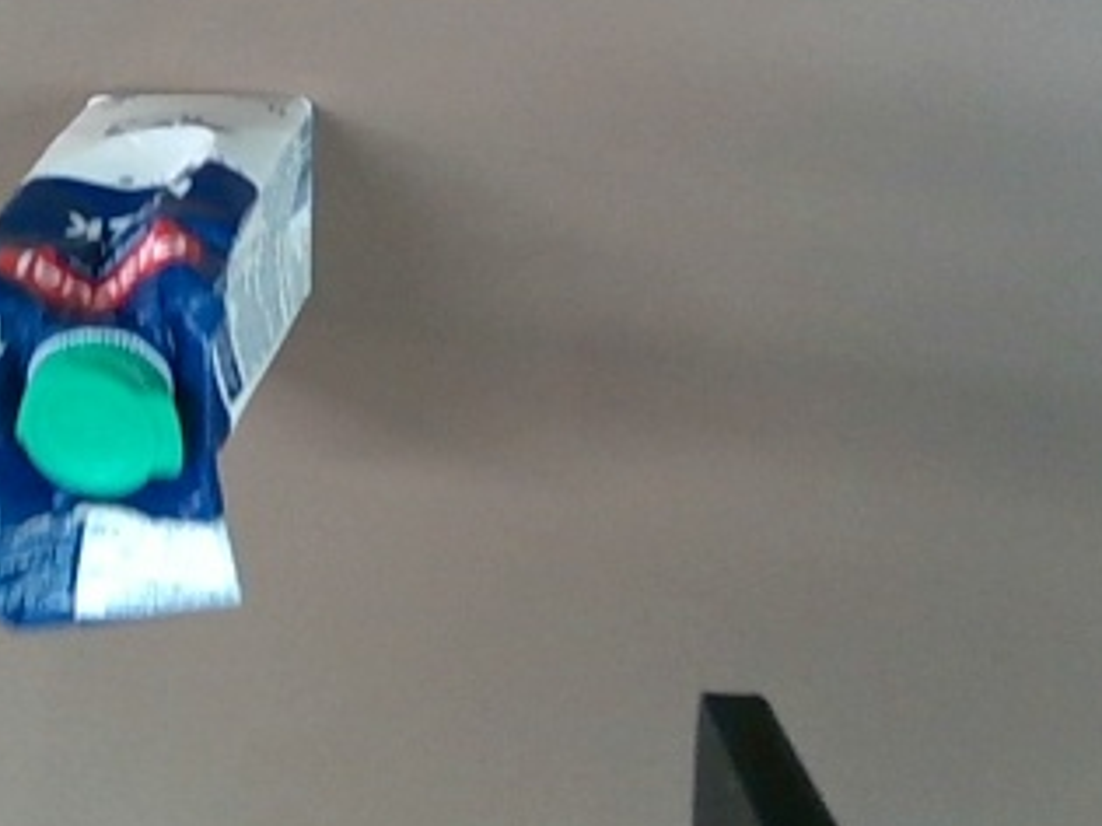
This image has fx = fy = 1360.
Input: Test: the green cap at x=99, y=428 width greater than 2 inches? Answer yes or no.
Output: No.
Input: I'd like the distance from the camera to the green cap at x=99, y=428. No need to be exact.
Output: 11 inches.
